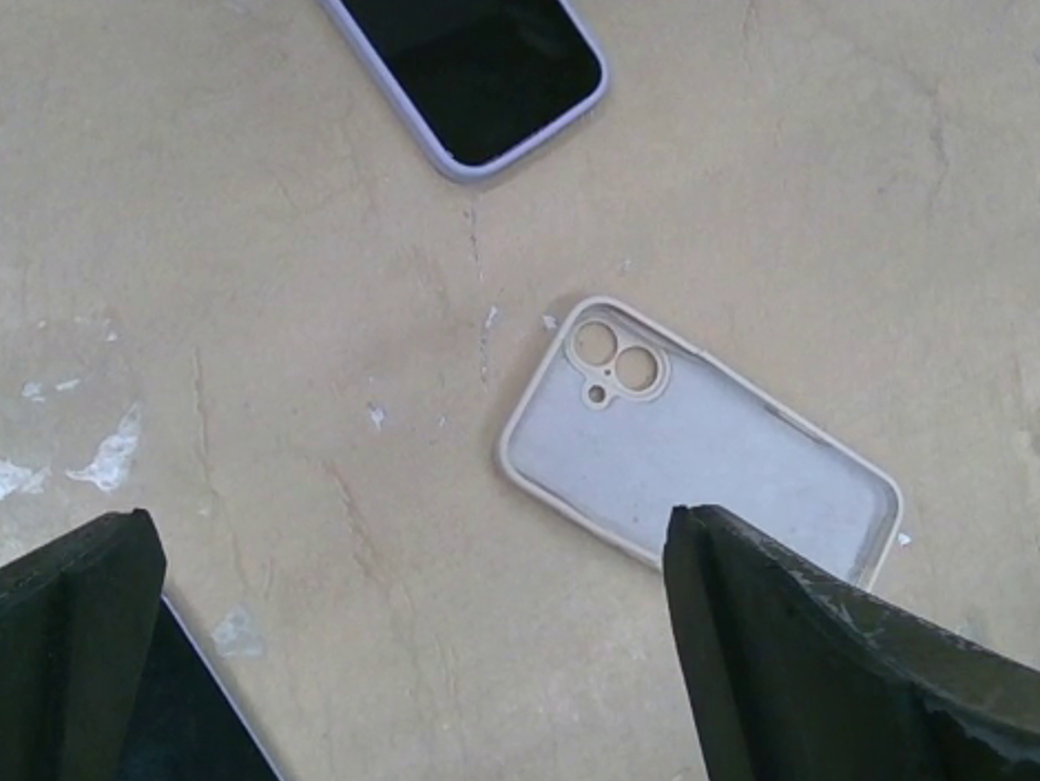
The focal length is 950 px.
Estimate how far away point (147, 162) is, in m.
0.317
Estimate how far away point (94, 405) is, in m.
0.306
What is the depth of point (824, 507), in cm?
35.8
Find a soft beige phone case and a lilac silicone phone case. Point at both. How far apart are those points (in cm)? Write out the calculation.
Soft beige phone case: pixel (642, 434), depth ≈ 34.5 cm
Lilac silicone phone case: pixel (461, 171), depth ≈ 33.1 cm
Offset in the image plane ≈ 11.3 cm
Depth offset = 34.5 - 33.1 = 1.4 cm
Distance = √(offset in the image plane² + depth offset²) = √(11.3² + 1.4²) = 11.4 cm
